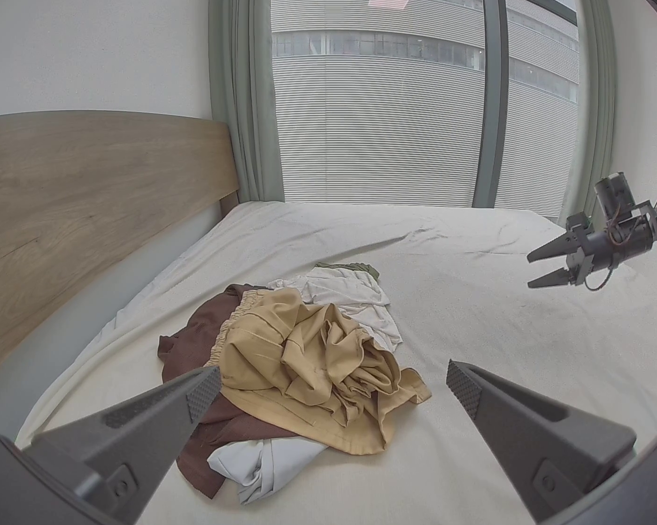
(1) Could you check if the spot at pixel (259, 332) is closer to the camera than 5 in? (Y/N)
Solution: N.
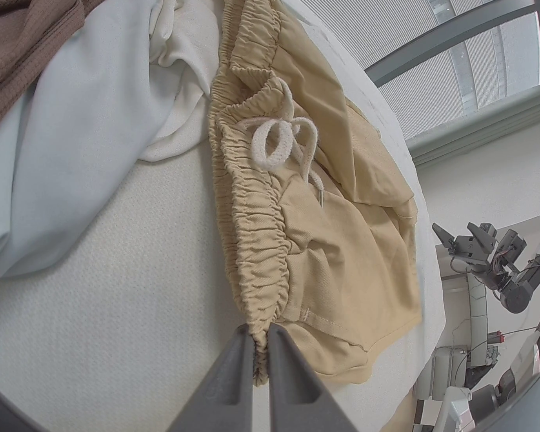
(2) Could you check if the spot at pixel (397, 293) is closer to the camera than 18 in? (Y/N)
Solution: Y.
